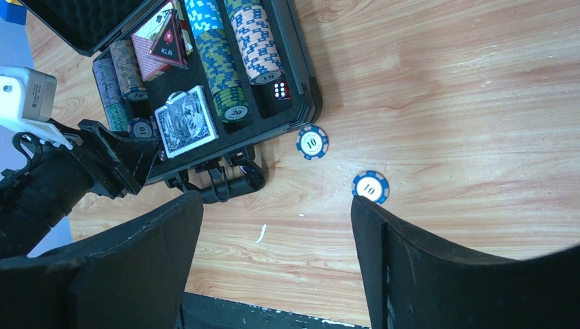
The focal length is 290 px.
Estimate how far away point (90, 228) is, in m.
0.634
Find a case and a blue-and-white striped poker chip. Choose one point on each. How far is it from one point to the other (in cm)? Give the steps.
Case: pixel (91, 23), depth ~ 42.6 cm
Blue-and-white striped poker chip: pixel (369, 181), depth ~ 31.9 cm
Difference in the image plane ~ 43.8 cm
Depth difference = 42.6 - 31.9 = 10.7 cm
Total distance = sqrt(difference in the image plane**2 + depth difference**2) = sqrt(43.8**2 + 10.7**2) = 45.1 cm
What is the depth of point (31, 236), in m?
0.263
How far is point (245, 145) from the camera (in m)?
0.332
